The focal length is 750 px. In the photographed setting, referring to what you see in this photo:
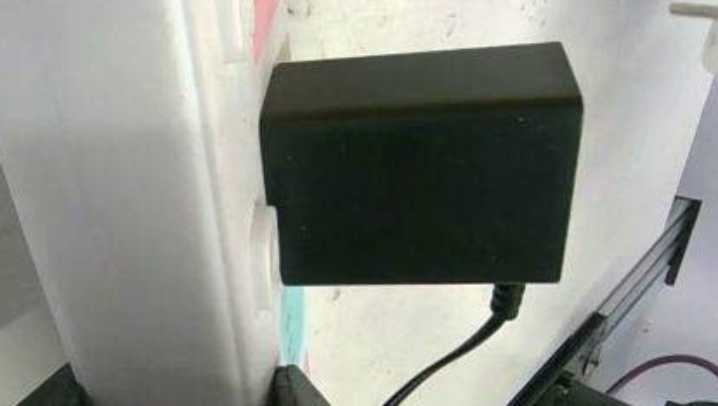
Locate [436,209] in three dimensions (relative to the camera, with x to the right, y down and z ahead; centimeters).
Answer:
(1.2, 0.1, 12.8)

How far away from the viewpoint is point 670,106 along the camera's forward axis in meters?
0.566

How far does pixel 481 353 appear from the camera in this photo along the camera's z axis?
1.394 ft

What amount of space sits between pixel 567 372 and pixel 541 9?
314 millimetres

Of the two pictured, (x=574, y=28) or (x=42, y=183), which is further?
(x=574, y=28)

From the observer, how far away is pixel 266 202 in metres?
0.124

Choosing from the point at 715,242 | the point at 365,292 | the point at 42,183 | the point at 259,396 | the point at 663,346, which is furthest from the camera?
the point at 663,346

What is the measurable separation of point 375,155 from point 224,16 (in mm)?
40

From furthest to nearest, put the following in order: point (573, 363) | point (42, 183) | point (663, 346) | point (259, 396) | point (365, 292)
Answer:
point (663, 346) → point (573, 363) → point (365, 292) → point (259, 396) → point (42, 183)

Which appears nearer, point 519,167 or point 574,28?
point 519,167

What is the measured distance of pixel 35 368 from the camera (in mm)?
159

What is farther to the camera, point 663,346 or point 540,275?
point 663,346

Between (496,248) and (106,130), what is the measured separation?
71 mm

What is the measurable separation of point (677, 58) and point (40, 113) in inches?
20.21

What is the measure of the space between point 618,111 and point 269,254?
391mm

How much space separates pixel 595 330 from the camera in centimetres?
60.3

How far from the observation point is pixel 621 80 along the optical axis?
17.90 inches

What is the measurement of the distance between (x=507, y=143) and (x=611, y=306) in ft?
1.849

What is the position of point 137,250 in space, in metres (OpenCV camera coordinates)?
(-0.029, 0.006, 0.097)

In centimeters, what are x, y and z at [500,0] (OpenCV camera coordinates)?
(4.9, -7.2, 29.8)

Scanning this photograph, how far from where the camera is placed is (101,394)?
0.366ft

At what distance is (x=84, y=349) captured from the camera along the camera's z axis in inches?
4.20

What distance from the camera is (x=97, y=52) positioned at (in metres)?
0.082
